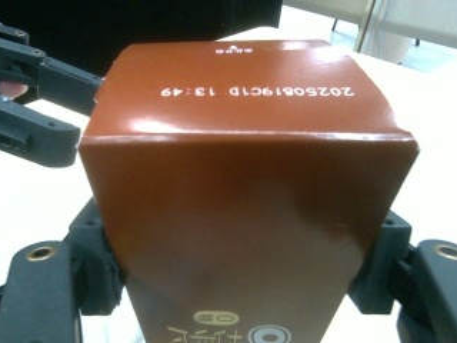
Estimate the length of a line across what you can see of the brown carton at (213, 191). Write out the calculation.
Actual size ≈ 5.8 cm
Edge pixels: (93, 191), (397, 191)
Size in pixels = 397 - 93 = 304 px
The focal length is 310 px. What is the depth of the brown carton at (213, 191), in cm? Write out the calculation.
Distance from the camera = focal length · actual size / size in pixels = 310 · 5.8 / 304 = 5.9 cm
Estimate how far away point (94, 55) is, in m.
1.22
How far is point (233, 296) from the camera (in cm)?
8.2
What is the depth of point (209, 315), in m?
0.09
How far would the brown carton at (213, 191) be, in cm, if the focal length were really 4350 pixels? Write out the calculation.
Distance from the camera = focal length · actual size / size in pixels = 4350 · 5.8 / 304 = 83.0 cm
